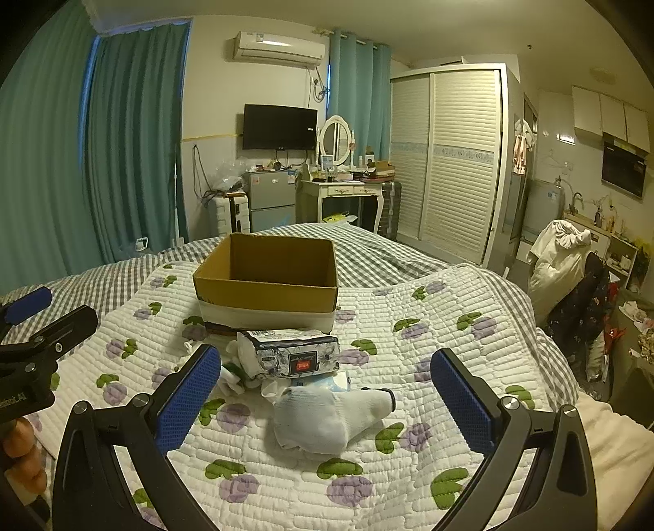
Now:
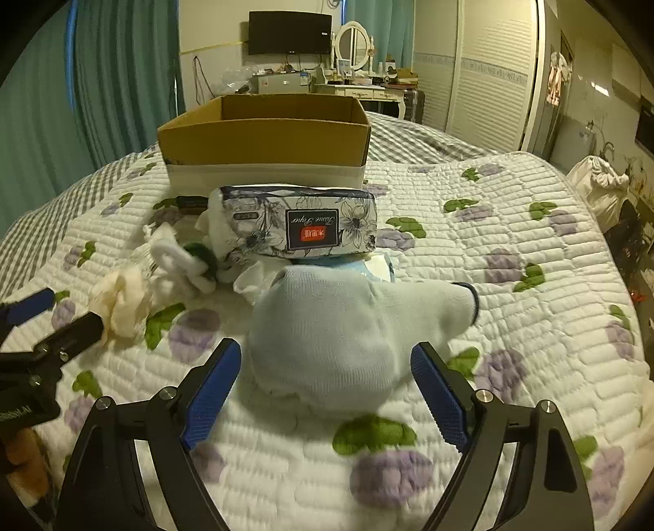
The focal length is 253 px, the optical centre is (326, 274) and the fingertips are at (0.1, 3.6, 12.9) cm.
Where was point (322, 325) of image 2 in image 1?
[309, 416]
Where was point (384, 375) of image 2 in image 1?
[340, 436]
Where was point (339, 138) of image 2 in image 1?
[317, 297]
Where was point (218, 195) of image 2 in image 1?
[251, 345]
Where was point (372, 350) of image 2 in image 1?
[334, 425]
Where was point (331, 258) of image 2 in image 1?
[314, 376]
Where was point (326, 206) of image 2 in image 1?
[310, 350]
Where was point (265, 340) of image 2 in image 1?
[283, 421]
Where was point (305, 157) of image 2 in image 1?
[296, 308]
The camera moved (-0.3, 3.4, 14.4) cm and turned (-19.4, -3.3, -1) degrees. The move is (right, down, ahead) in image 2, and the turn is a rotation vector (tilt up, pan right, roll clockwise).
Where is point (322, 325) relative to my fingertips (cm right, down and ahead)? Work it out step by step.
Same point in image 1: (309, 416)
Lens distortion: too large to triangulate
Depth by eye ≈ 11.1 cm
Right of the camera = (x - centre x) * depth / focal length = (322 - 326) * 11.1 / 253 = -0.2 cm
Down from the camera = (y - centre y) * depth / focal length = (325 - 274) * 11.1 / 253 = 2.2 cm
From the fingertips = (right, down, depth) - fingertips = (-0.2, 2.2, 11.1) - (0.1, 3.6, 12.9) = (-0.3, -1.4, -1.8) cm
Is that point where the fingertips would close? maybe
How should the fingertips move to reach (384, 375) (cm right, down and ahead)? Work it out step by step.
Same point in image 1: (340, 436)
Lens distortion: too large to triangulate
Depth by eye ≈ 11.3 cm
Right of the camera ≈ 2.8 cm
Down from the camera ≈ 4.9 cm
From the fingertips = (right, down, depth) - fingertips = (2.8, 4.9, 11.3) - (0.1, 3.6, 12.9) = (2.7, 1.3, -1.6) cm
Is that point where the fingertips would close? maybe
